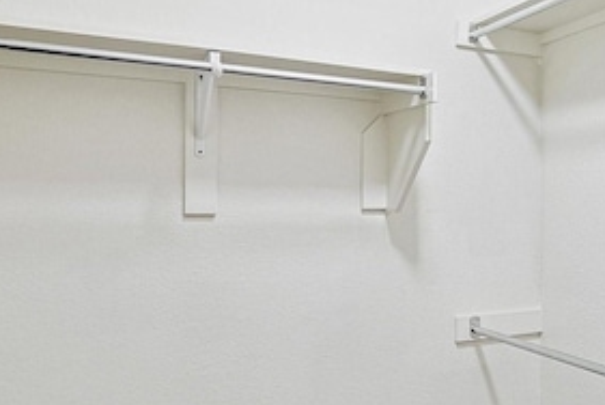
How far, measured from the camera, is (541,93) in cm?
202

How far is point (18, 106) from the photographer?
1.64 m

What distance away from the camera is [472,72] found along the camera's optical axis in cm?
195

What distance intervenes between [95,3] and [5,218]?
0.53 metres

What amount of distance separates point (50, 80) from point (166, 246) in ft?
1.48

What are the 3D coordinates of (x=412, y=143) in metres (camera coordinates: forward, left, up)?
(1.77, -0.30, 0.16)

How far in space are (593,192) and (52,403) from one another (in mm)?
1462

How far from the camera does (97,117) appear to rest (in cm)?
169

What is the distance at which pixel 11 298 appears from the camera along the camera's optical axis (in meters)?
1.63

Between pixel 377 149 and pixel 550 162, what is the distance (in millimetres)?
565

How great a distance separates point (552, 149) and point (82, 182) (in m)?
1.30

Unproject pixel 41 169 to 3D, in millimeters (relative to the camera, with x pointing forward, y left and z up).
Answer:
(1655, 561, 73)

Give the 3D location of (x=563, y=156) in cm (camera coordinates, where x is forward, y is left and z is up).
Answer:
(192, -79, 14)

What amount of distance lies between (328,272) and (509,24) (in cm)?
87

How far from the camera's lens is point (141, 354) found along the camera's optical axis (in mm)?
1700

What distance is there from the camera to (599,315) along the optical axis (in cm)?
175

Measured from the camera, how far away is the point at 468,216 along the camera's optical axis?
194 centimetres

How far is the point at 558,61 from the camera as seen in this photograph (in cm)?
195
